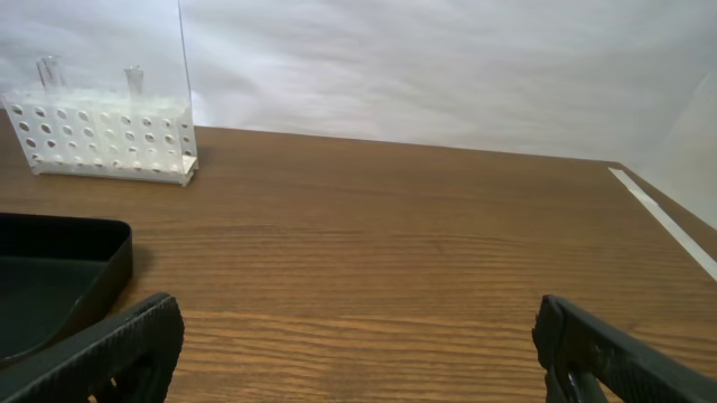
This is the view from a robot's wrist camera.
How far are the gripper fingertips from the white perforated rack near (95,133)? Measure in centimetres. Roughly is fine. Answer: 45 centimetres.
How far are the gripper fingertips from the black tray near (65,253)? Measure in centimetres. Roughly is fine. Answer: 34 centimetres.
